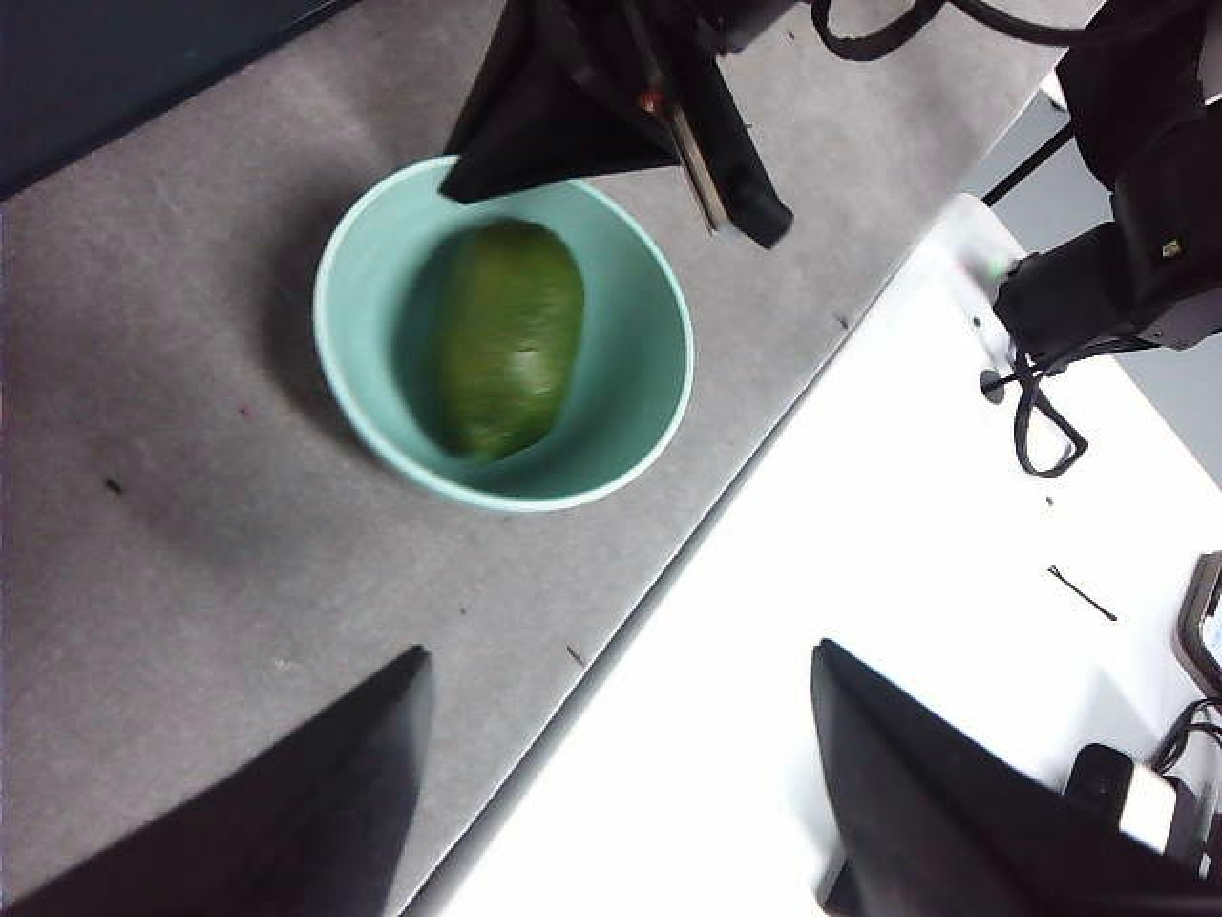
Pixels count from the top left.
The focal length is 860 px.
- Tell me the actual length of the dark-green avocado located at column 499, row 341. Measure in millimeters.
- 82mm
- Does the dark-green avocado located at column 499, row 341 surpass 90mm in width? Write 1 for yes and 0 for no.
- 0
